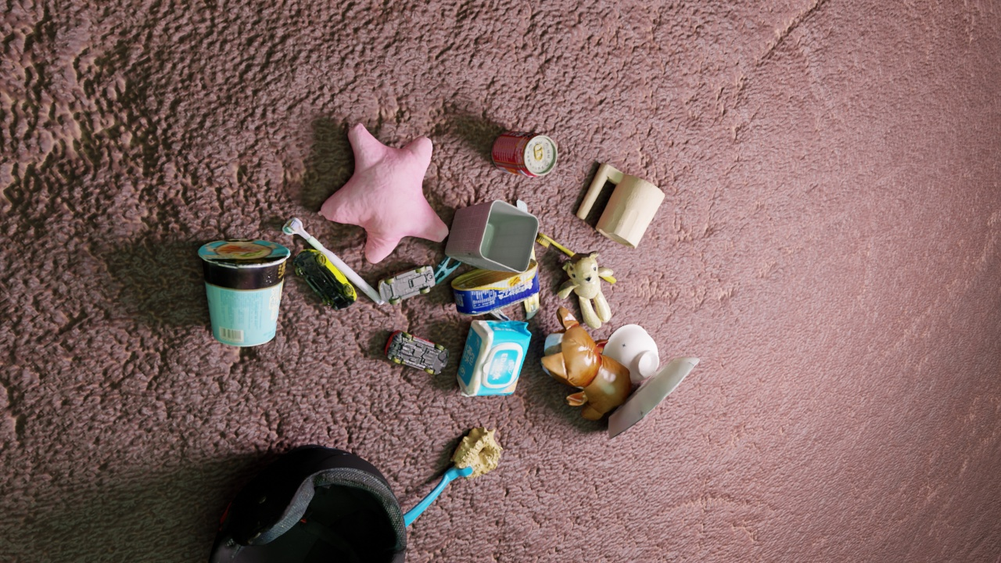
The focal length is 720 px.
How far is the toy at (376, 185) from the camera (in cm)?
101.0
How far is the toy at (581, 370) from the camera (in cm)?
123.8
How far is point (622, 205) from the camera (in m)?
1.191
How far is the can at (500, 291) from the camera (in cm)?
113.9
